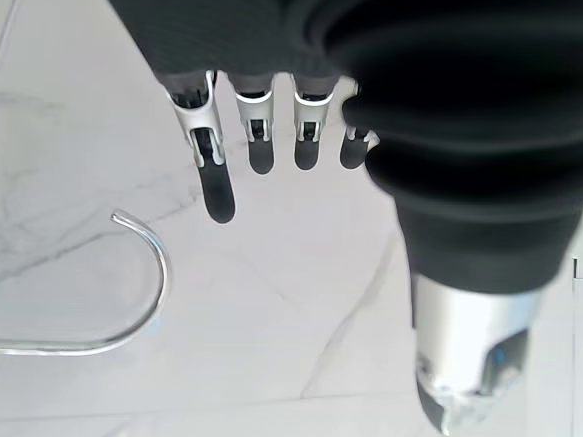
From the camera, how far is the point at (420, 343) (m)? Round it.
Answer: 0.08 meters.
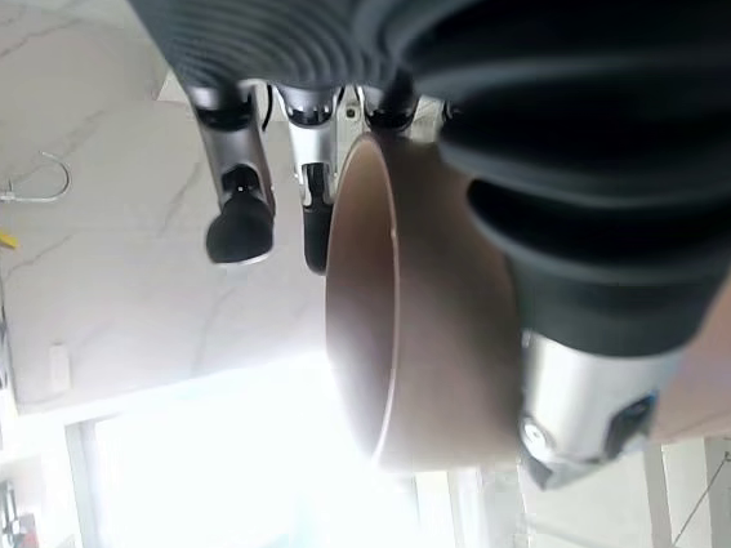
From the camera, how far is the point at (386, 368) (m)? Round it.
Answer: 0.15 meters.
